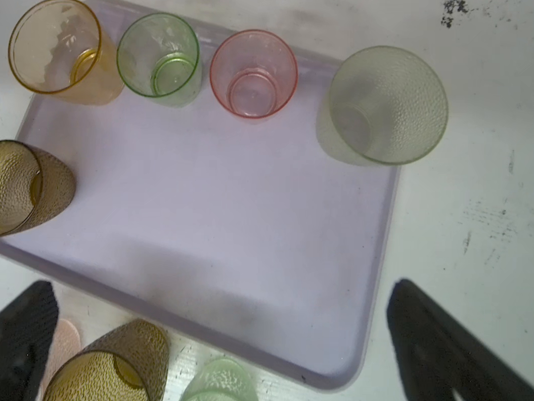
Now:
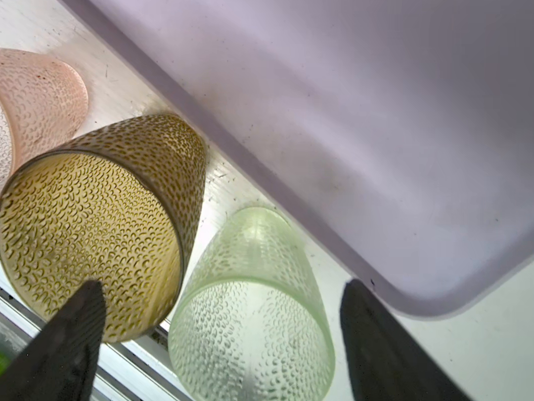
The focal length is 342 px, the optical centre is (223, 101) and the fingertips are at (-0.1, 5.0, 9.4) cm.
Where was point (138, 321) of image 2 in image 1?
out of view
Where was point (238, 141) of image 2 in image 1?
[182, 316]
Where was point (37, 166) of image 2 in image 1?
[56, 382]
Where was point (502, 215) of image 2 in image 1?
[349, 286]
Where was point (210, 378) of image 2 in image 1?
out of view
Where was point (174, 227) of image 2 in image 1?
[147, 395]
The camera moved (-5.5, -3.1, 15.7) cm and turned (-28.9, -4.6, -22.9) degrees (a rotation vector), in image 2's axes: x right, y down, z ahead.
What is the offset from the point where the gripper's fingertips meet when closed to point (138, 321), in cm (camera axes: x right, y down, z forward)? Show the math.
In image 1: out of view, so can't triangulate
Depth ≈ 13.6 cm
Right of the camera ≈ -3.4 cm
Down from the camera ≈ 8.2 cm
Offset = (right, down, depth) - fingertips = (-3.4, 8.2, 13.6) - (-0.1, 5.0, 9.4) = (-3.3, 3.2, 4.2) cm
If I closed now, would that point be between the fingertips? no
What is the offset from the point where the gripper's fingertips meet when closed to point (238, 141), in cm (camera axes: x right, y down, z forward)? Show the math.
In image 1: (182, 316)
Lens distortion: small, but non-square pixels can throw off triangulation
Depth ≈ 20.7 cm
Right of the camera ≈ 1.0 cm
Down from the camera ≈ 2.2 cm
Offset = (right, down, depth) - fingertips = (1.0, 2.2, 20.7) - (-0.1, 5.0, 9.4) = (1.1, -2.8, 11.3) cm
If I closed now, would that point be between the fingertips? no
